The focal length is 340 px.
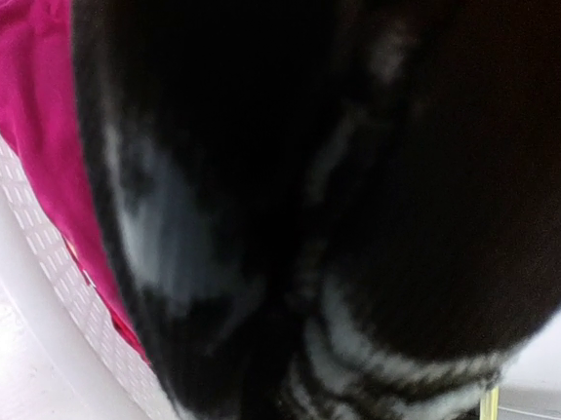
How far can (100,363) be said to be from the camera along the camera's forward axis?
0.587 ft

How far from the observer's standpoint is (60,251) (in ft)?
0.568

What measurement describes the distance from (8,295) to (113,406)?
3.96 inches

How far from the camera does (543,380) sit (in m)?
0.456

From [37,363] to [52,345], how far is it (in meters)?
0.017

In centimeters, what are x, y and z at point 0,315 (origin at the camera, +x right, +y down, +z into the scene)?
(-16.6, 6.2, 14.4)

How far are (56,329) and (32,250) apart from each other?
0.166ft

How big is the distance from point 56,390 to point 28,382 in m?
0.019

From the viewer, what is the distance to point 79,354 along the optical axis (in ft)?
0.563

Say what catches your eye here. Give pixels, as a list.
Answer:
- garment (356, 224)
- shirt (33, 97)

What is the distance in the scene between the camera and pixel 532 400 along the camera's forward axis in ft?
1.586

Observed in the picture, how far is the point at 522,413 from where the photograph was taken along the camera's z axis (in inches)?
19.64

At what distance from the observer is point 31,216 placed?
163 millimetres

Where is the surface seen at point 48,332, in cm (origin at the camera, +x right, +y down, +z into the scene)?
(-14.1, 7.5, 16.1)

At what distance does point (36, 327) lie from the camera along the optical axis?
0.516ft
